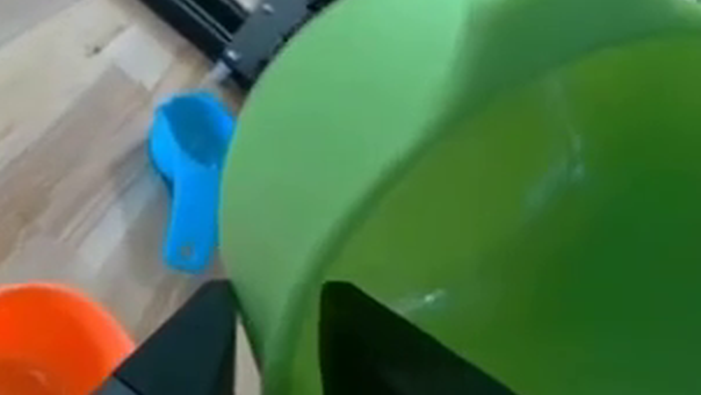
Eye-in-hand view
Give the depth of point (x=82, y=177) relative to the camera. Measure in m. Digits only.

0.444

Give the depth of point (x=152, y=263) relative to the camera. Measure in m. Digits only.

0.445

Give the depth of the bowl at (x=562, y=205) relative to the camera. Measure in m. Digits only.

0.146

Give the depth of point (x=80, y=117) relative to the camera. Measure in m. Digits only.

0.473

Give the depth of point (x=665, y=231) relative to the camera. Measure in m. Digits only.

0.139

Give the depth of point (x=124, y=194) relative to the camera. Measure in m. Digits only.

0.462

